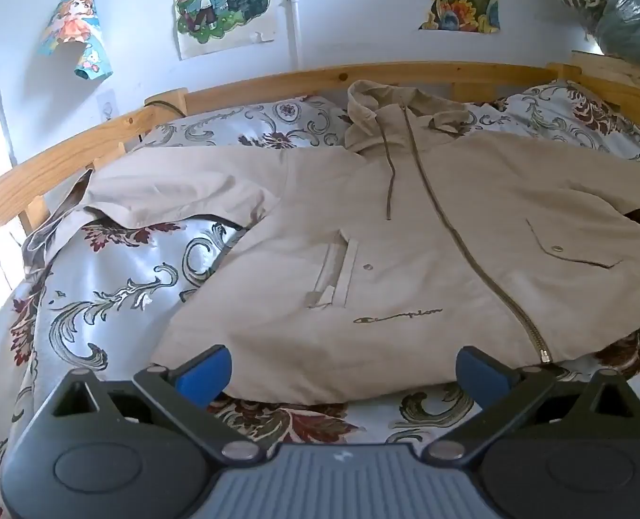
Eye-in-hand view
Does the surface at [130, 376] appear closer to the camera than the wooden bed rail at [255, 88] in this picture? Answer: yes
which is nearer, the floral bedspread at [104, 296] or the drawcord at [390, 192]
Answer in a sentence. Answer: The floral bedspread is in front.
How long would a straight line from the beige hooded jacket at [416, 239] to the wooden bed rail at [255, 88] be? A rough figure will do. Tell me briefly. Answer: 57 centimetres
